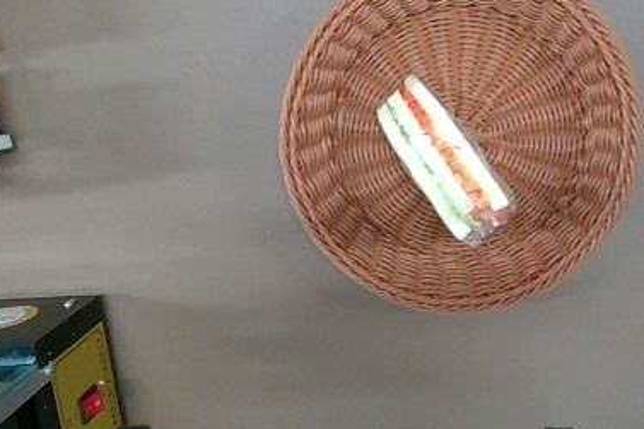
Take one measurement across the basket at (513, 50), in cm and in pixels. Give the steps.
Physical size ≈ 29.3 cm
Edges: (281, 131), (639, 131)
Size in the image = 639 − 281 = 358 px
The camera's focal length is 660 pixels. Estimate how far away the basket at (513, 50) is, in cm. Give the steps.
Distance from the camera = focal length × physical size / size in the image = 660 × 29.3 / 358 = 54.0 cm
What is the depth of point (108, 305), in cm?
64.9
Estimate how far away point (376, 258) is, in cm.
59.1
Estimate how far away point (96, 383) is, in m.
0.62
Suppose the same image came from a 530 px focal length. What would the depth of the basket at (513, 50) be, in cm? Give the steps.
Distance from the camera = focal length × physical size / size in the image = 530 × 29.3 / 358 = 43.4 cm
